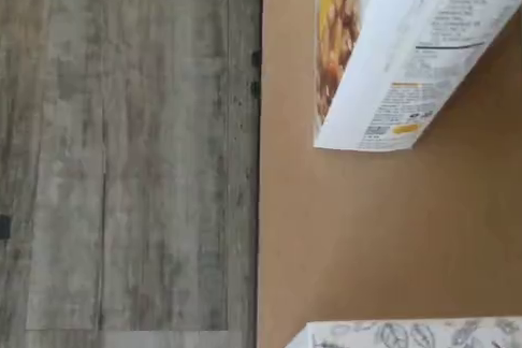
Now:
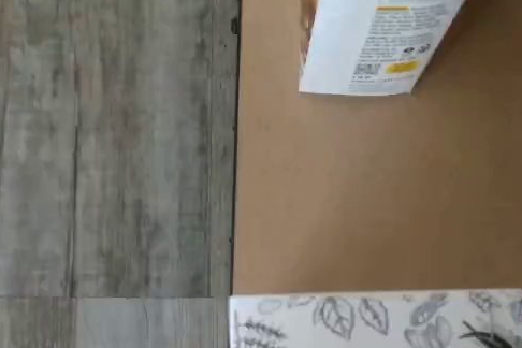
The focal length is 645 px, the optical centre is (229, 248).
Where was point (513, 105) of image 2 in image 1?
[500, 161]
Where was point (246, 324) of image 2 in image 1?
[322, 345]
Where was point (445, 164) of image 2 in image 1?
[442, 212]
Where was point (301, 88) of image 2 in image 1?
[315, 144]
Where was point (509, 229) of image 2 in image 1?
[499, 269]
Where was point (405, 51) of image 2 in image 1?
[411, 116]
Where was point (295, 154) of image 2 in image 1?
[311, 201]
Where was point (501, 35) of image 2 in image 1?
[487, 101]
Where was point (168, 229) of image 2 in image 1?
[188, 267]
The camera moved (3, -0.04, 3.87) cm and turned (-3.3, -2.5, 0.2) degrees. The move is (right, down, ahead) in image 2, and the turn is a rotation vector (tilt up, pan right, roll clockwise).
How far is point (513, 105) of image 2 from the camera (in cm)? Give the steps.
Same point in image 1: (500, 161)
Lens distortion: small
Corrected for the turn = (500, 161) rotated by (3.3, 2.5, -0.2) degrees = (536, 120)
Parallax in x = 536 − 513 = 23 px
Pixels from centre = 536 − 229 = 307 px
Depth = (focal length × move right − pixels from centre × move ahead) ÷ parallax = (645 × 3 − 307 × 3.87) ÷ 23 = (1935 − 1188.09) ÷ 23 = 746.91 ÷ 23 = 32.5 cm
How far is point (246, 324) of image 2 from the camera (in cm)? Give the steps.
Same point in image 1: (322, 345)
Lens distortion: small
Corrected for the turn = (322, 345) rotated by (3.3, 2.5, -0.2) degrees = (350, 307)
Parallax in x = 350 − 246 = 104 px
Pixels from centre = 350 − 229 = 121 px
Depth = (focal length × move right − pixels from centre × move ahead) ÷ parallax = (645 × 3 − 121 × 3.87) ÷ 104 = (1935 − 468.27) ÷ 104 = 1466.73 ÷ 104 = 14.1 cm
